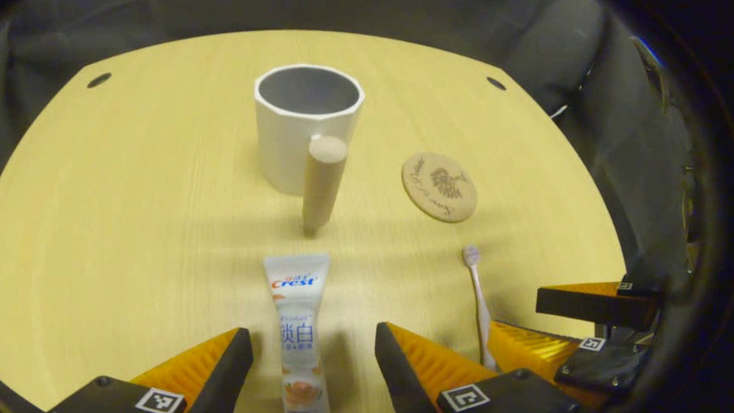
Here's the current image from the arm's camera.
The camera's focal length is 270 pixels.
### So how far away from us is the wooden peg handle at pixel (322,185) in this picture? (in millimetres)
approx. 160 mm

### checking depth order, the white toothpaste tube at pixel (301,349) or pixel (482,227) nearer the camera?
the white toothpaste tube at pixel (301,349)

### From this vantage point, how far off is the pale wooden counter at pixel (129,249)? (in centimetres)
approx. 16.3 cm

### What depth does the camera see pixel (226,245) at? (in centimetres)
approx. 19.7 cm

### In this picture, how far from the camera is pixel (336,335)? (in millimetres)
approx. 185 mm

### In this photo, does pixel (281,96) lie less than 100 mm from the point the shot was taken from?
no

